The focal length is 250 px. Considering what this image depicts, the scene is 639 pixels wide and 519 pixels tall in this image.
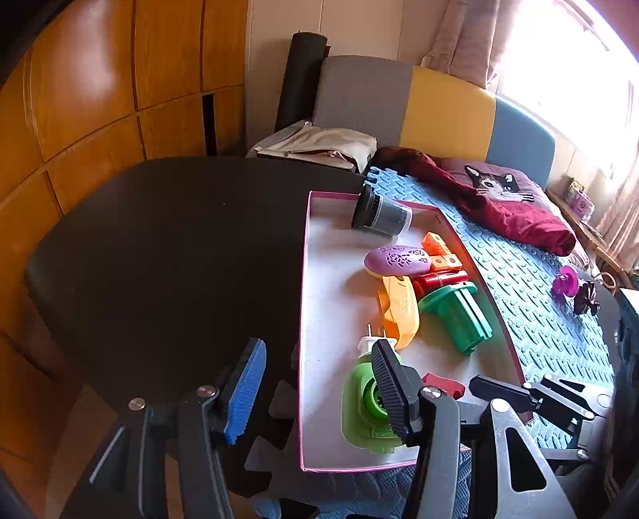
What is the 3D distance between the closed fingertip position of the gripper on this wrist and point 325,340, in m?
0.06

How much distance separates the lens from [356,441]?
0.12 metres

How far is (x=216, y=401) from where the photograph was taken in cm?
7.1

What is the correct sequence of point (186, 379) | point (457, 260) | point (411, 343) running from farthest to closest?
point (457, 260) > point (411, 343) > point (186, 379)

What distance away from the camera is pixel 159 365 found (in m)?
0.17

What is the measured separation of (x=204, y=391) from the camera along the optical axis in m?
0.07

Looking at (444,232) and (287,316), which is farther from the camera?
(444,232)

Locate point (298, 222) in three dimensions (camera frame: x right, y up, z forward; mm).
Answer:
(-25, 74, 318)

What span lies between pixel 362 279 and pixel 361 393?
0.430ft

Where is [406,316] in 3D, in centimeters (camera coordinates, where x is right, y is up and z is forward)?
(6.9, -3.0, 18.1)

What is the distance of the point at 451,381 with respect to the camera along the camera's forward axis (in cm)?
15.5

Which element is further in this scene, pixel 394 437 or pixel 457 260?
pixel 457 260

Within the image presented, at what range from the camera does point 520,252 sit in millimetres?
326

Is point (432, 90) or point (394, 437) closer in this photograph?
point (394, 437)

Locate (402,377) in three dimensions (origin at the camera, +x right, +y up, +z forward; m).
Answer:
(0.033, -0.038, 0.085)

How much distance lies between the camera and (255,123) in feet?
3.87

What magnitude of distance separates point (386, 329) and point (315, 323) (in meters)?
0.06

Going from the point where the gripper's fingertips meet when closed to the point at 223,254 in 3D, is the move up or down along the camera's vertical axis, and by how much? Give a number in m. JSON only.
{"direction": "up", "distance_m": 0.063}

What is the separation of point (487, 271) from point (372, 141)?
611mm

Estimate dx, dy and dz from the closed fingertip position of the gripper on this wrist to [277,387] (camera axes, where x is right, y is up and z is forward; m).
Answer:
(-0.030, -0.046, 0.038)

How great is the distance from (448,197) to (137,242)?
0.55 meters

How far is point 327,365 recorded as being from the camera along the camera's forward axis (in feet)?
0.58

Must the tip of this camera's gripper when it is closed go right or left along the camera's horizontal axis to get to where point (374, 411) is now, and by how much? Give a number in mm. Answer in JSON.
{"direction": "right", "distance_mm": 32}

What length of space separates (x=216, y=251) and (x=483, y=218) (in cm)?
41.9

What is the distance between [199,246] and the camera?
0.28 metres

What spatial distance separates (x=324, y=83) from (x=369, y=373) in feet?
3.54

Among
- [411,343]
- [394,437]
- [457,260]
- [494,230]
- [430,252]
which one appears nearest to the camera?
[394,437]
